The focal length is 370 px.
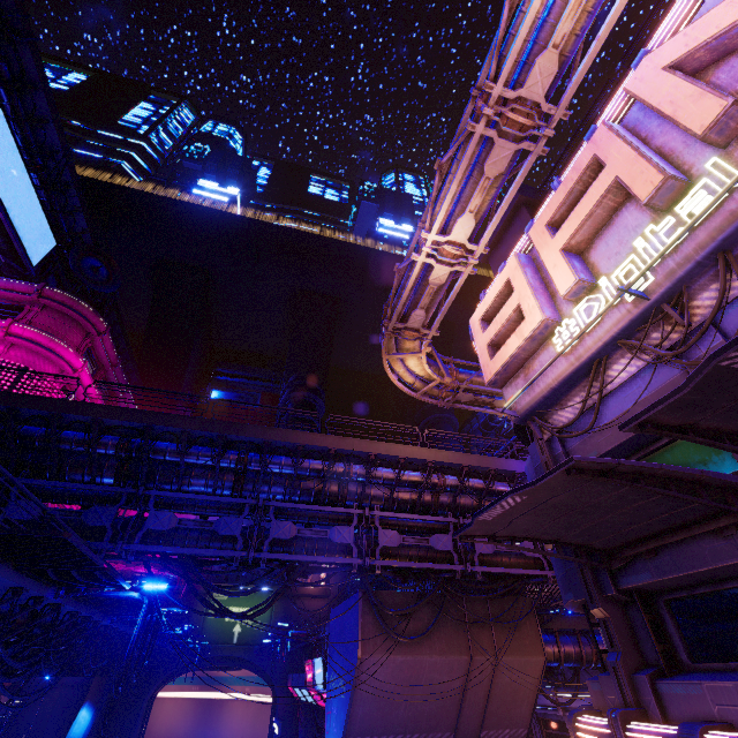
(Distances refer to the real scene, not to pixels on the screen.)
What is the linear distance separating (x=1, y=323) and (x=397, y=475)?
33758 mm

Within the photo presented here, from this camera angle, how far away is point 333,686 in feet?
66.2

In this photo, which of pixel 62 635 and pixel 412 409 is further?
pixel 412 409

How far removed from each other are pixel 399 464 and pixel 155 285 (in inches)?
2546

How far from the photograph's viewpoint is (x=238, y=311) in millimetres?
75812

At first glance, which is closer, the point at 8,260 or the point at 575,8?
the point at 575,8

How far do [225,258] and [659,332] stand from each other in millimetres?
69415

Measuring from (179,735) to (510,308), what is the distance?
81.9 m

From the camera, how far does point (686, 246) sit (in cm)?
761

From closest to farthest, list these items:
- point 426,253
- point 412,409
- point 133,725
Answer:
point 426,253 → point 133,725 → point 412,409

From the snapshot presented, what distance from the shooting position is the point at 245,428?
663 inches

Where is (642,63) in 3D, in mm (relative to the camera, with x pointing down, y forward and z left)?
(-7194, 8703, -6459)

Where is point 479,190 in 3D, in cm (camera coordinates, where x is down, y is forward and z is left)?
(-654, 1354, -404)

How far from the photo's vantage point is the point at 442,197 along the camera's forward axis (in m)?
14.1

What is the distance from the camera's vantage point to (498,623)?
1714 cm

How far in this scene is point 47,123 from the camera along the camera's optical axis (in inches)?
1233

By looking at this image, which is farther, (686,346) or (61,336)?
(61,336)

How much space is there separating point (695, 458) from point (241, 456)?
1600 cm

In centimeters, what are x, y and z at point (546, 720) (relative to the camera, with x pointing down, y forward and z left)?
(3038, 3192, -1531)

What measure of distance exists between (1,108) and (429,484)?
1704 inches

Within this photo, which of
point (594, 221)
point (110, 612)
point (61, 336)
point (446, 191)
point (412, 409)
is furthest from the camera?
point (412, 409)

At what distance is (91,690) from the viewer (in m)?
33.2

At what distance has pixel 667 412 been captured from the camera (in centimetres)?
446
